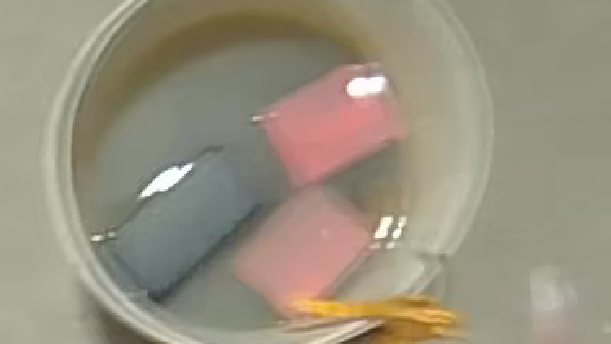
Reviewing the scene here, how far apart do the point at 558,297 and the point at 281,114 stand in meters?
0.377

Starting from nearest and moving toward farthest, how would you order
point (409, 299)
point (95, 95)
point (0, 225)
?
1. point (409, 299)
2. point (95, 95)
3. point (0, 225)

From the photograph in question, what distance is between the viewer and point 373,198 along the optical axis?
38.36 inches

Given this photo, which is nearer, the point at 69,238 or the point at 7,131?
the point at 69,238

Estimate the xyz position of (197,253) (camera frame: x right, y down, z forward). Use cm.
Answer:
(-9.2, 6.9, 97.1)

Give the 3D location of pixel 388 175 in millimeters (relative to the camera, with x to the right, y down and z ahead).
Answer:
(70, 3, 971)

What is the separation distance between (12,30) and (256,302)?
0.403 meters

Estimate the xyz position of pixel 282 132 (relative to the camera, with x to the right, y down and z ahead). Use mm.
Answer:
(-19, -33, 971)

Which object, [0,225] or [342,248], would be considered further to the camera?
[0,225]

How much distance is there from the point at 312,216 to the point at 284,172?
44 millimetres

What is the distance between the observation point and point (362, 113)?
972 millimetres

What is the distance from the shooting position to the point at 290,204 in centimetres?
97.2

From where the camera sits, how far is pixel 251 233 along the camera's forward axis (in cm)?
97.4

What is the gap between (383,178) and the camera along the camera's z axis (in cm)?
97.2

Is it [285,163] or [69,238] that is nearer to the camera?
[69,238]

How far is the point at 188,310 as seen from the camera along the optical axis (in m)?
0.972

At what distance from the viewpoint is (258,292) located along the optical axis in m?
0.979

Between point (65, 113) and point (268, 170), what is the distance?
0.229 metres

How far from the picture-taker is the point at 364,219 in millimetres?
976

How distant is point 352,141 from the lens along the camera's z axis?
0.970m

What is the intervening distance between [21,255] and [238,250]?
26.6 cm

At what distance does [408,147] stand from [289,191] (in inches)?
4.21

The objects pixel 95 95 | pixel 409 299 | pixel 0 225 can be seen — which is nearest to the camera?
pixel 409 299
